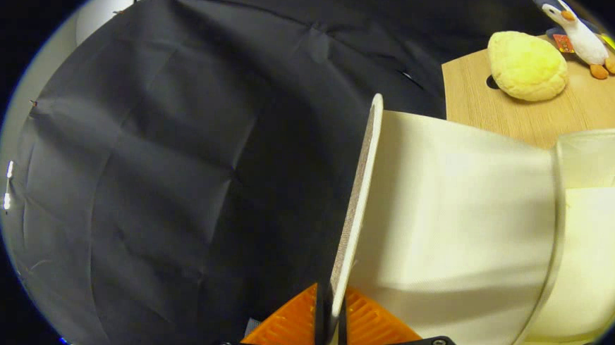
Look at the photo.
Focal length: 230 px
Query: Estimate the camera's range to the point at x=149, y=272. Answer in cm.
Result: 48.6 cm.
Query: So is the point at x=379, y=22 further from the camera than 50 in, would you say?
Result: No.
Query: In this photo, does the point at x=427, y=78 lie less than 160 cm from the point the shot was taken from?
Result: Yes.
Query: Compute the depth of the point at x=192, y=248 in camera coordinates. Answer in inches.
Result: 21.9 in.
